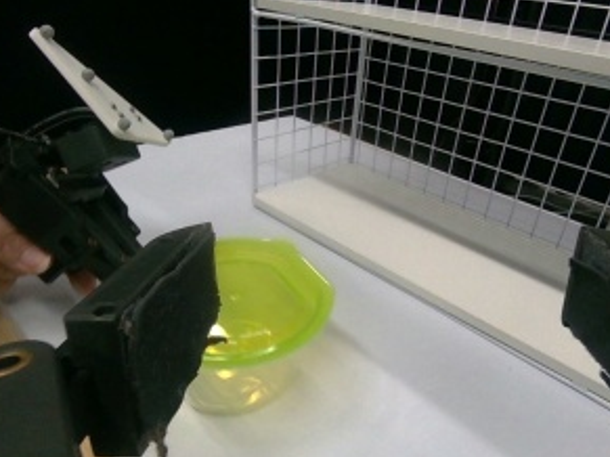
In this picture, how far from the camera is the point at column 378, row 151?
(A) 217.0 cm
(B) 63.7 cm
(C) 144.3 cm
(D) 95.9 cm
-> (B)
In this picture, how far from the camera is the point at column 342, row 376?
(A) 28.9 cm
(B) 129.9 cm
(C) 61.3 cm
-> (A)
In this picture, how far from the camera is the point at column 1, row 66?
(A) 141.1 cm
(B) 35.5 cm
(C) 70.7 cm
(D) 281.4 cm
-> (C)
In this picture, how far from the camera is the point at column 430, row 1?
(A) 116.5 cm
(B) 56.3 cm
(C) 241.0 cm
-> (B)
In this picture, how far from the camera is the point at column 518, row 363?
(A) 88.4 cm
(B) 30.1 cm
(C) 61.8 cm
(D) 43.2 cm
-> (B)
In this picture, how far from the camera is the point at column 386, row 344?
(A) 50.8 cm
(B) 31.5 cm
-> (B)
